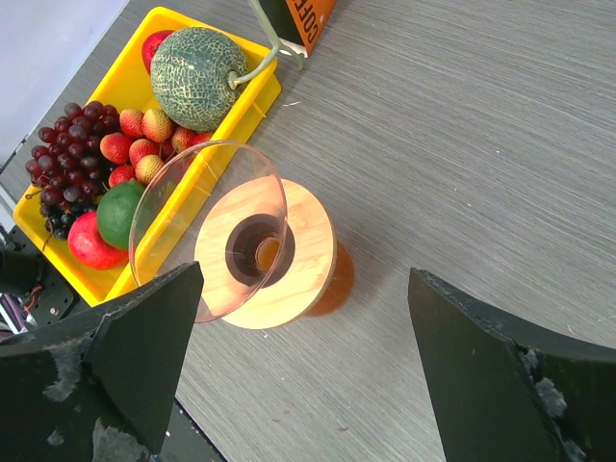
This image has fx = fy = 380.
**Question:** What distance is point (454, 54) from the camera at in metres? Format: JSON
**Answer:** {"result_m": 0.435}

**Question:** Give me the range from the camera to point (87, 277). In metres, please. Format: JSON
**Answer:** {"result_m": 0.472}

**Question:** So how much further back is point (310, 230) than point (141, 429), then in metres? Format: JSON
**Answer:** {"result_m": 0.184}

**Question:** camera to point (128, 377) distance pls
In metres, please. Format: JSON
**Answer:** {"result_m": 0.092}

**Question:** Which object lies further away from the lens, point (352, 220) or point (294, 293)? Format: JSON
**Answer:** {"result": "point (352, 220)"}

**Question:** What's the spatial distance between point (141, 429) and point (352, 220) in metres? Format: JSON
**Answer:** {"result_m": 0.343}

